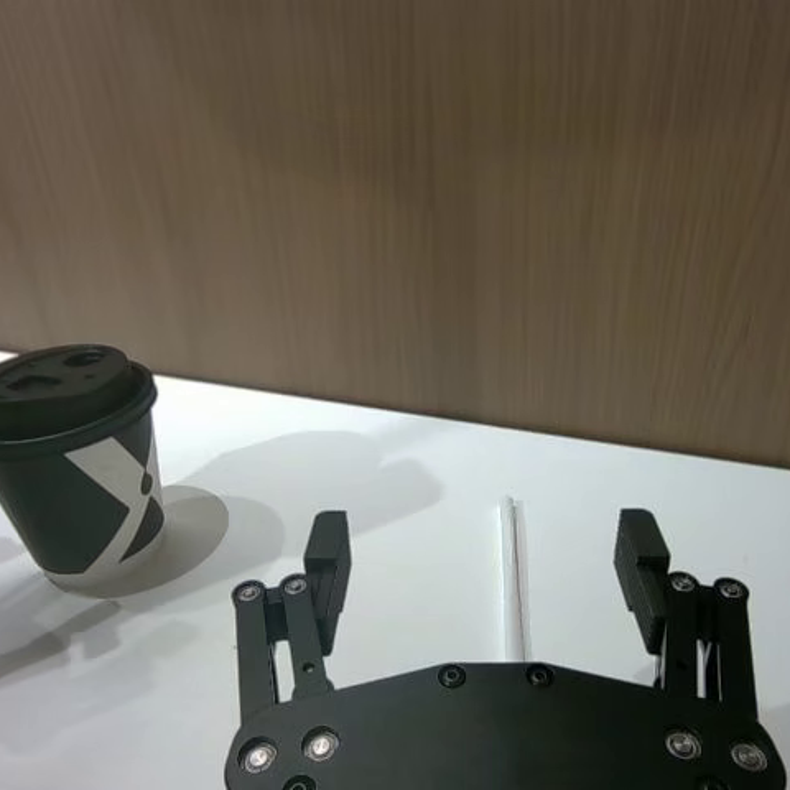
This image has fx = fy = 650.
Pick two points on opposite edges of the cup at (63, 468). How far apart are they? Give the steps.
Actual size ≈ 12.2 cm
Edges: (54, 348), (72, 588)
Size in the image = √((72 − 54)² + (588 − 348)²) = 241 px
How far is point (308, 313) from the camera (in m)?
0.478
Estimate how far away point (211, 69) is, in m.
0.414
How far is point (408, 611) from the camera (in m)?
0.315
